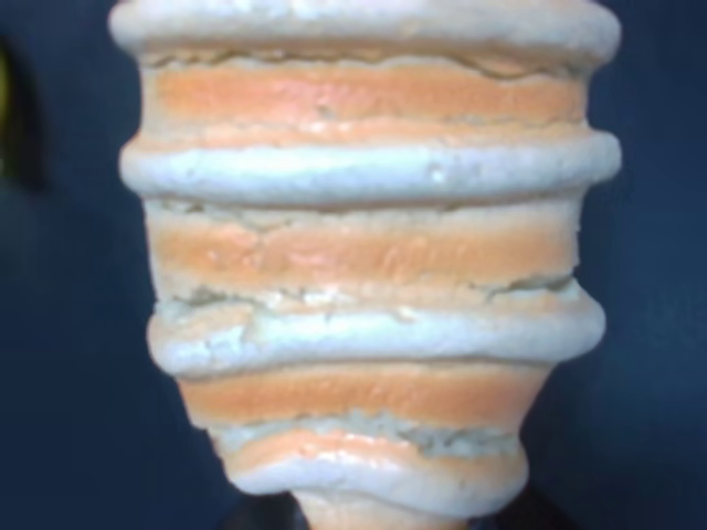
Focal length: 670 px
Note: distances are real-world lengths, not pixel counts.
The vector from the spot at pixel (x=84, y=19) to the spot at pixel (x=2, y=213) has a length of 7.5 centimeters.
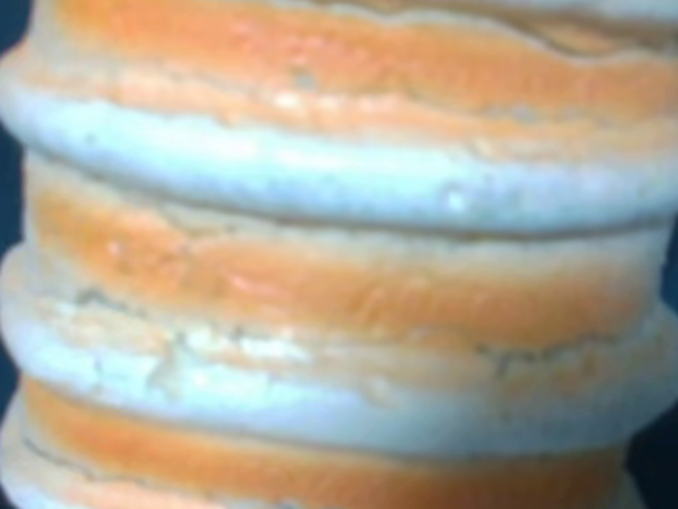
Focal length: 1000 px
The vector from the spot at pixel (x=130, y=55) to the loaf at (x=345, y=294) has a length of 2.5 centimeters.
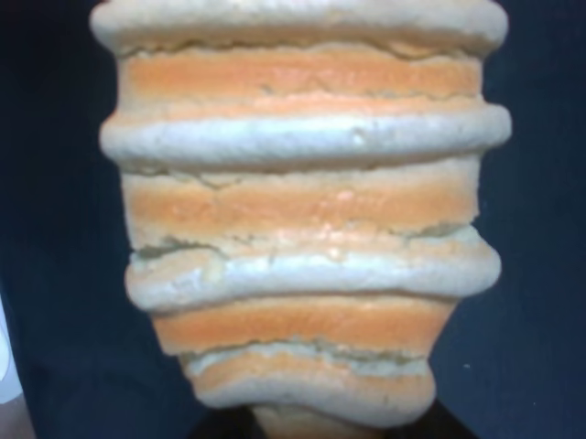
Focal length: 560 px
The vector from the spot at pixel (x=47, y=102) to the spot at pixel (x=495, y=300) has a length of 30.6 centimeters.
